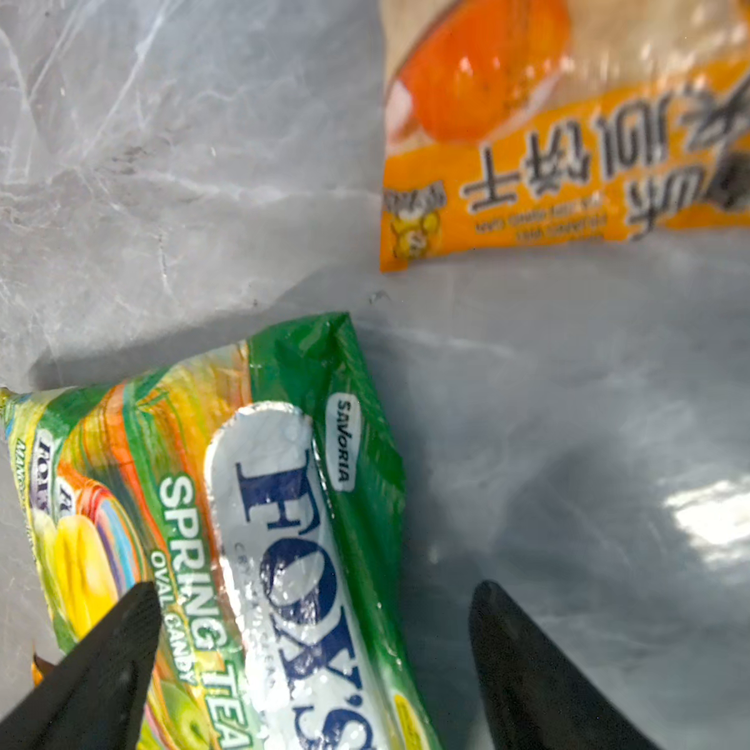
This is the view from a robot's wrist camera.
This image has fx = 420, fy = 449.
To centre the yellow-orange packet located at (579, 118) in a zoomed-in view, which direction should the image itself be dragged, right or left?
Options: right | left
left
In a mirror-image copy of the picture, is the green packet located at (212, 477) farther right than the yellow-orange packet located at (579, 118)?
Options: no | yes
yes
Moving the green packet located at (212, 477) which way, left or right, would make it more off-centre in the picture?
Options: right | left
left
